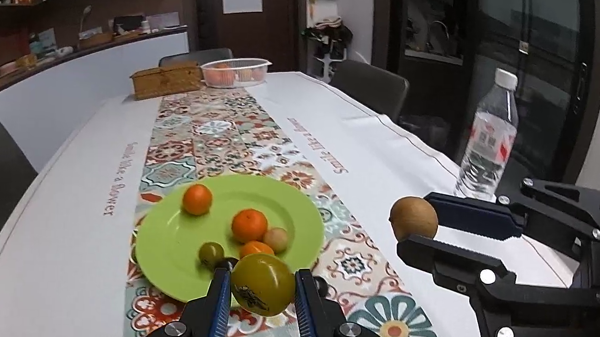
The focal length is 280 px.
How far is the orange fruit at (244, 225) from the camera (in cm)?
31.0
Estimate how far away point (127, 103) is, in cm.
93.3
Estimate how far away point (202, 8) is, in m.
1.890
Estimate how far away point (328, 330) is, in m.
0.083
